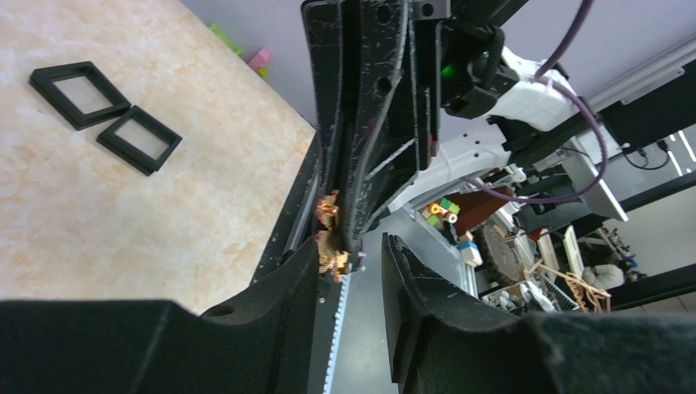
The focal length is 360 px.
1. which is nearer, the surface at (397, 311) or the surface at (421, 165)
The surface at (397, 311).
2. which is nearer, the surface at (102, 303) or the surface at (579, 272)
The surface at (102, 303).
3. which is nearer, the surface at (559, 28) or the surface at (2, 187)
The surface at (2, 187).
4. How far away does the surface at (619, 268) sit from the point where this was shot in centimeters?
414.3 centimeters.
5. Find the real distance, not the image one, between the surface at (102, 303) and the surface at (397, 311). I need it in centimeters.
7.5 centimeters.
